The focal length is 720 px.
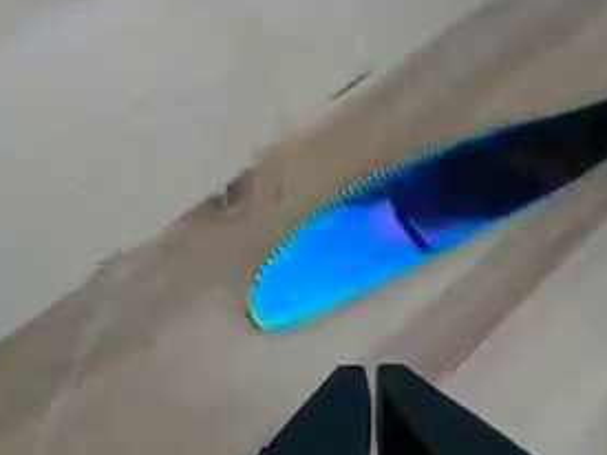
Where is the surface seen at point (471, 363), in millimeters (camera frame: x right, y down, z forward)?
(34, 28, 145)

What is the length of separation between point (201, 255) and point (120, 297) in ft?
0.055

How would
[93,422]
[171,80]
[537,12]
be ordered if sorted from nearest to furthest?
[93,422]
[171,80]
[537,12]

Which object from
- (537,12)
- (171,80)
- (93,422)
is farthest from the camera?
(537,12)

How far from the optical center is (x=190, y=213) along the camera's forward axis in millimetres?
133

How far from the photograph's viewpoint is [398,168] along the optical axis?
15.0 cm

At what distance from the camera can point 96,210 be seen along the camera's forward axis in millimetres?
128

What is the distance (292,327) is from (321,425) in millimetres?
53

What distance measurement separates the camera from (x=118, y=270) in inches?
4.98

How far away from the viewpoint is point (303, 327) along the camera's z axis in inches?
5.31

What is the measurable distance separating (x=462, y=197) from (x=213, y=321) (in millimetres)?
60

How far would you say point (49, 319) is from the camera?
12.1cm

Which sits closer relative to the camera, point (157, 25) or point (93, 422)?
point (93, 422)

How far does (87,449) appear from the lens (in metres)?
0.117

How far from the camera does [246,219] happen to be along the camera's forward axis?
13.7 centimetres

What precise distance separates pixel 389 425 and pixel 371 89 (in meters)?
0.086

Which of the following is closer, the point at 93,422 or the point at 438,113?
the point at 93,422

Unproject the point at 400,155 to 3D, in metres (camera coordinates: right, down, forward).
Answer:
(0.020, -0.015, 0.152)

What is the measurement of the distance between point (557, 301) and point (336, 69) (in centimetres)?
6.9

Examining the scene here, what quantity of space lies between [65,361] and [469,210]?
3.39 inches

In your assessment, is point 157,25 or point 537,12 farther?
point 537,12

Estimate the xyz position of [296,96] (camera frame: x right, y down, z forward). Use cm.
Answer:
(-0.1, -2.6, 14.8)

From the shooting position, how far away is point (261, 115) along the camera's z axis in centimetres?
14.4
